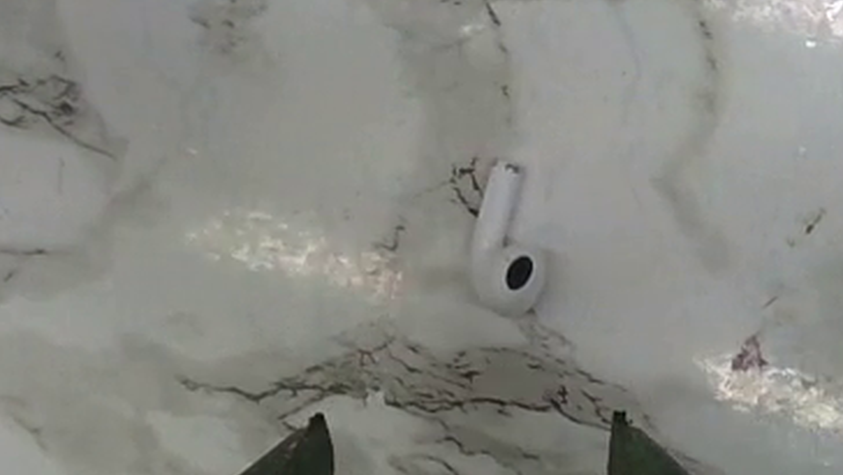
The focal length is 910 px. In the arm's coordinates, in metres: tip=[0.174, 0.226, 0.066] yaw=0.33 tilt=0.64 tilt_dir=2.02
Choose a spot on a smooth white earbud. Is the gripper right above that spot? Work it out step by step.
Smooth white earbud: pixel (508, 274)
Where the gripper would land: (500, 363)
Gap right in the picture ≈ 0.003 m
Gap up in the picture ≈ 0.020 m
Picture right, in the arm's axes = (cos(yaw), sin(yaw)) = (cos(0.33), sin(0.33)) = (0.946, 0.324)
Picture up, in the arm's axes = (-sin(yaw), cos(yaw)) = (-0.324, 0.946)
Move = gap right * picture right + gap up * picture up = 0.003 * (0.946, 0.324) + 0.020 * (-0.324, 0.946) = (-0.004, 0.020) m
New position = tip + move = (0.174, 0.226) + (-0.004, 0.020) = (0.170, 0.246) m
Distance to move = sqrt((-0.004)^2 + 0.020^2) = 0.02040 m
Lined up (within 0.02 m)? 0.02040 >= 0.02, so no
